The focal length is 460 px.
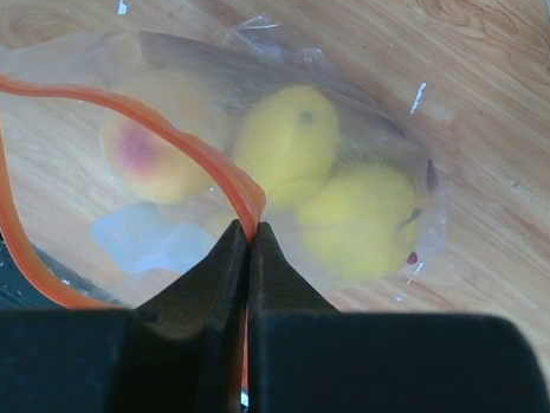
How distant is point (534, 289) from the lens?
1.300 feet

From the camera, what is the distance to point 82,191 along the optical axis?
1.336 feet

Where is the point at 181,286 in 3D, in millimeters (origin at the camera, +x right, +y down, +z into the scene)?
(-18, 16, 92)

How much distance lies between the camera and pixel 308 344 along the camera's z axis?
0.033 m

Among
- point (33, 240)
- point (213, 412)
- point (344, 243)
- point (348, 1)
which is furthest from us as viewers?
point (33, 240)

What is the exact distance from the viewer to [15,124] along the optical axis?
0.398 metres

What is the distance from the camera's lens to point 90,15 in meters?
0.371

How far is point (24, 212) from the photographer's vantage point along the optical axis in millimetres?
416

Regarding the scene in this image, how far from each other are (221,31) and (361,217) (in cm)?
19.8

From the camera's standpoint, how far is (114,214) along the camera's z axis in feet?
1.342

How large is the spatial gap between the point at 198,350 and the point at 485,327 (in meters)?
0.027

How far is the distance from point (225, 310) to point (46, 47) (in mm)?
383

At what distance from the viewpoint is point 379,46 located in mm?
360

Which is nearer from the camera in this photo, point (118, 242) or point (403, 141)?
point (403, 141)

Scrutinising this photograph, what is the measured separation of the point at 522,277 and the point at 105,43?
0.402 metres

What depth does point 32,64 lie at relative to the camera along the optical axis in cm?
37.8

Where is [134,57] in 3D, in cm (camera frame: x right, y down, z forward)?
(-11.5, -12.2, 36.6)

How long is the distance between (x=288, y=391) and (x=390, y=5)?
374mm

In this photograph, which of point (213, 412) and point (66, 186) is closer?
point (213, 412)

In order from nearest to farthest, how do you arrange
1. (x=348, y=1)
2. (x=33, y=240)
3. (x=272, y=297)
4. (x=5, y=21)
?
1. (x=272, y=297)
2. (x=348, y=1)
3. (x=5, y=21)
4. (x=33, y=240)

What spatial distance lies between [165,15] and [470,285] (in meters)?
0.343

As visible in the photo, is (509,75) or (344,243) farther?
(509,75)

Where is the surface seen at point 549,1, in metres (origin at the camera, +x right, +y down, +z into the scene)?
(0.209, -0.156, 0.338)
